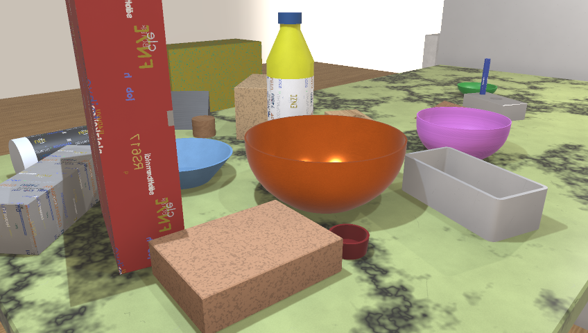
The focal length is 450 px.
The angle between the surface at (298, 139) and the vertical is 19 deg.
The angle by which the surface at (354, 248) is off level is 86 deg.
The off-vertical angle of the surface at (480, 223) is 0 deg.
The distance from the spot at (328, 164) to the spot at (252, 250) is 11.0 cm.
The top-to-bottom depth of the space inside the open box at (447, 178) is 3.9 cm.
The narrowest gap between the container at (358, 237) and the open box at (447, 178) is 10.7 cm.
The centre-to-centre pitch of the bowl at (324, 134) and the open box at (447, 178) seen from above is 15.2 cm.
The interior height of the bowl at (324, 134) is 6.4 cm.
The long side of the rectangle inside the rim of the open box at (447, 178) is 12.8 cm.
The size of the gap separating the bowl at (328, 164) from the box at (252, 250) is 1.4 cm.
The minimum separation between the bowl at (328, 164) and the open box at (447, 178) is 1.1 cm.
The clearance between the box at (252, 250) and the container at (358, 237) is 1.0 cm.
